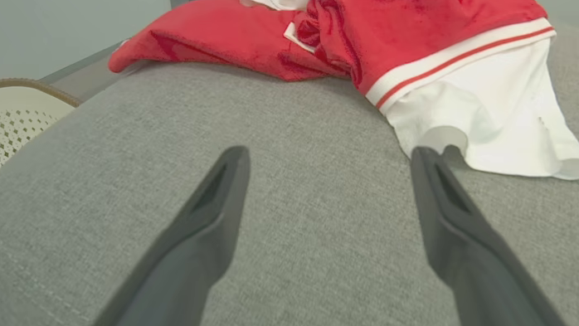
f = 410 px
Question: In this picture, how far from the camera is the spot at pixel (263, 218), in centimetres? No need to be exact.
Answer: Around 21cm.

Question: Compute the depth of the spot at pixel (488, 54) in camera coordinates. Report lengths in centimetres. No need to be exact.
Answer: I'd say 26cm.

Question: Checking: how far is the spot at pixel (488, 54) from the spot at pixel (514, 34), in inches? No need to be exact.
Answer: It's about 1in.

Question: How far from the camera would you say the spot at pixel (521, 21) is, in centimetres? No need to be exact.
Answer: Roughly 27cm from the viewpoint.

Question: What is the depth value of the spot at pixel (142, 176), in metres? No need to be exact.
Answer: Roughly 0.23m.

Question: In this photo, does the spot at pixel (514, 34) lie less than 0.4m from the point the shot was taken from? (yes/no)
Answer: Yes.

